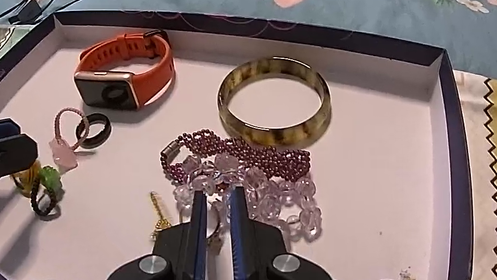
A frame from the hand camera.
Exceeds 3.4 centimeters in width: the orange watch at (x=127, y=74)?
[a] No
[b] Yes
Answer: b
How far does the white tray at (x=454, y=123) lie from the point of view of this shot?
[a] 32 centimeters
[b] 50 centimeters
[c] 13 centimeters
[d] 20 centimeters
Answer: c
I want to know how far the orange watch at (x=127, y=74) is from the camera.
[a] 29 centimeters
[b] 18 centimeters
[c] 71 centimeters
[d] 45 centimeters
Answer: b
